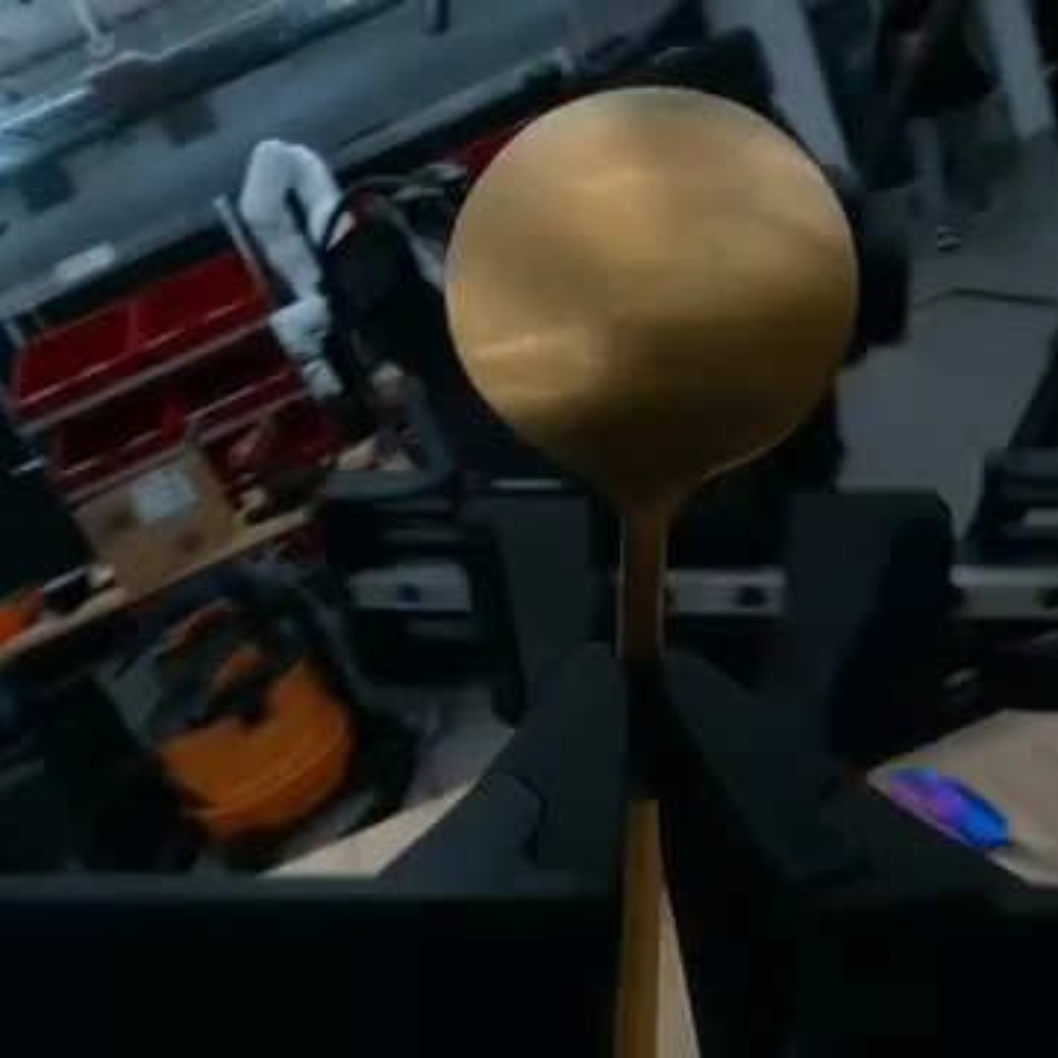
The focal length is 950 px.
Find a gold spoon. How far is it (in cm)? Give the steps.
Pixel: (648, 280)
Opposite edges: (520, 434), (854, 253)
Apparent size = √((854 - 520)² + (434 - 253)²) = 380 px
Actual size ≈ 3.7 cm
Distance from the camera = focal length · actual size / apparent size = 950 · 3.7 / 380 = 9.2 cm
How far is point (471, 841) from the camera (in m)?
0.06
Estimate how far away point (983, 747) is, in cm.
58.1
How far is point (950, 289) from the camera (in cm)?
509.1
